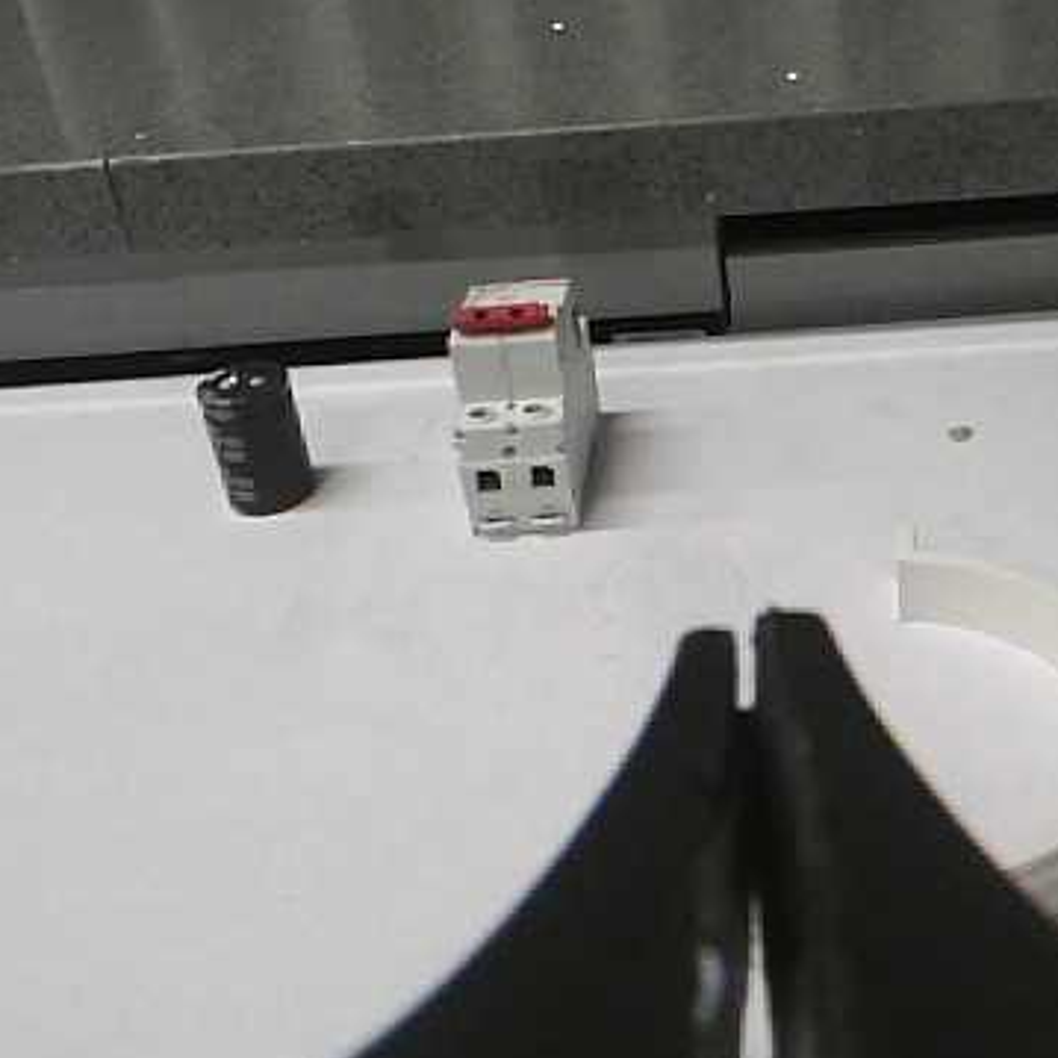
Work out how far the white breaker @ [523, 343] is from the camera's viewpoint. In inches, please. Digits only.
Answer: 18.2
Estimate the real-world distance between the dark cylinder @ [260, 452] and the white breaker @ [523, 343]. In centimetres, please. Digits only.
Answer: 10.5
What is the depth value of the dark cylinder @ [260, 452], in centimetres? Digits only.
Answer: 49.4
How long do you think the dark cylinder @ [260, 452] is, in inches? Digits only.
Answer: 2.0
